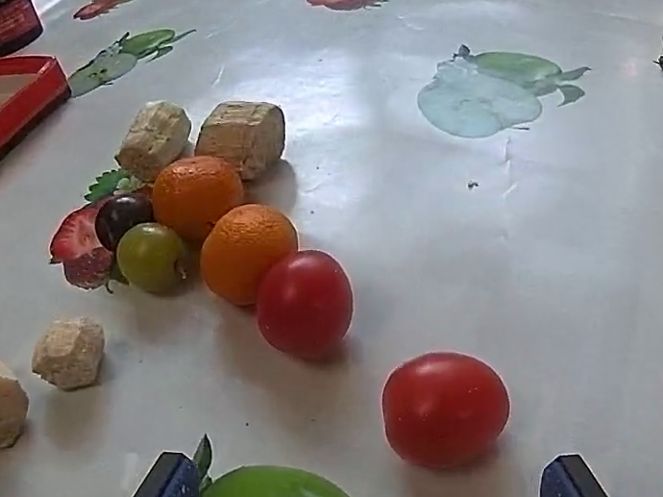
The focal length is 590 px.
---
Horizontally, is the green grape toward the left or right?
left

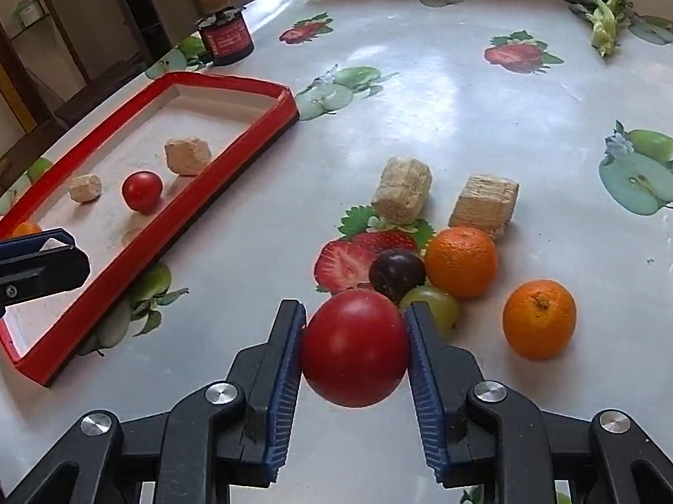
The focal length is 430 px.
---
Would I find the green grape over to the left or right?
right

